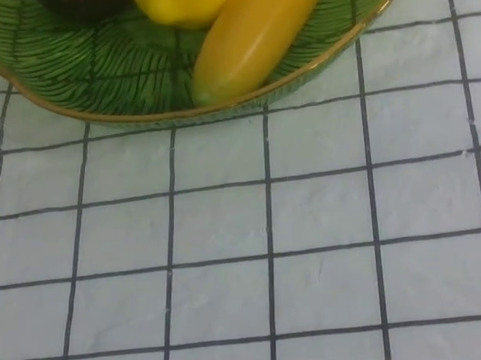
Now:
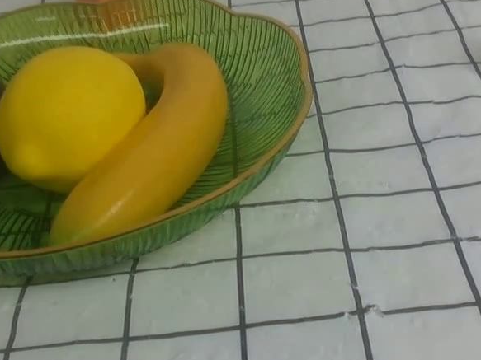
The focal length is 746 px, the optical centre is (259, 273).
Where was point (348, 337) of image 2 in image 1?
[465, 175]
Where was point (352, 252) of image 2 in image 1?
[470, 83]
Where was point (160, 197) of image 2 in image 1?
[286, 37]
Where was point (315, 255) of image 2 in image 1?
[434, 89]
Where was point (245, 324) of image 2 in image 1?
[371, 165]
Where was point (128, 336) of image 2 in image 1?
[269, 178]
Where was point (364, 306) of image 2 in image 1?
[480, 144]
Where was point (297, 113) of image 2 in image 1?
out of view
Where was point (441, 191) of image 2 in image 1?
out of view
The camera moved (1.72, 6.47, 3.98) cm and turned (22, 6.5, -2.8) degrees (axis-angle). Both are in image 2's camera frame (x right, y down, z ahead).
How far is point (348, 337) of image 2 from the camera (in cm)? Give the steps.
Same point in image 1: (465, 175)
Lens distortion: small
Corrected for the turn = (465, 175) rotated by (-22, -6.5, 2.8) degrees = (377, 474)
Parallax in y = 474 - 337 = 137 px
Pixels from centre = 474 - 273 = 201 px
Depth = (focal length · move down - pixels from centre · move ahead) / parallax = (746 · 6.47 - 201 · 3.98) / 137 = (4826.62 - 799.98) / 137 = 4026.64 / 137 = 29.4 cm
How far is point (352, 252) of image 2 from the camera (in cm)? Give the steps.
Same point in image 1: (470, 83)
Lens distortion: small
Corrected for the turn = (470, 83) rotated by (-22, -6.5, 2.8) degrees = (379, 383)
Parallax in y = 383 - 252 = 131 px
Pixels from centre = 383 - 273 = 110 px
Depth = (focal length · move down - pixels from centre · move ahead) / parallax = (746 · 6.47 - 110 · 3.98) / 131 = (4826.62 - 437.8) / 131 = 4388.82 / 131 = 33.5 cm
